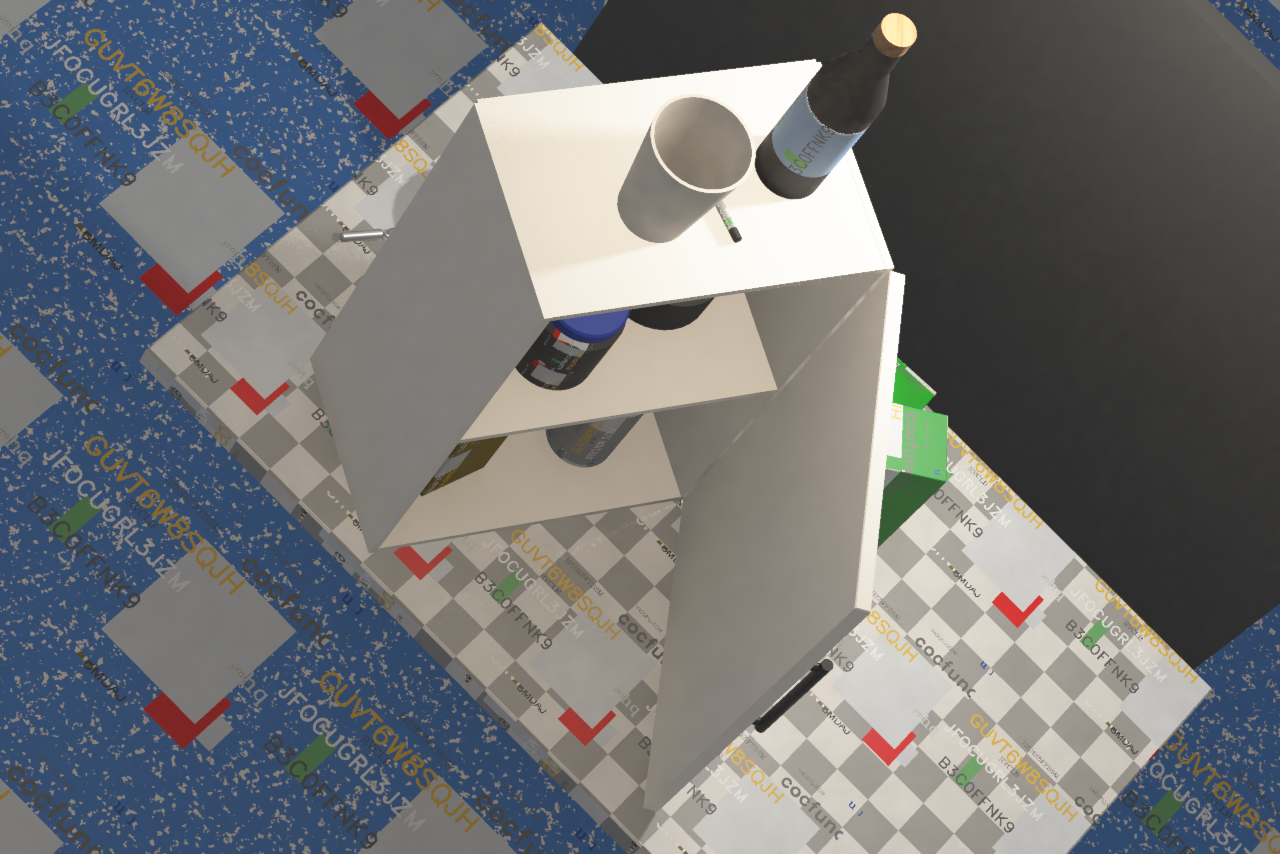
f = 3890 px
[request] How far does the camera sit from the bottle @ (832,112)?
[reply] 310 centimetres
[request] Camera-to-point at (447,219) range?
[reply] 323 centimetres
[request] How far from the camera would you say the point at (284,527) is?
[reply] 446 centimetres
[request] How far is the point at (726,708) from me, looking through this camera?
[reply] 333 centimetres
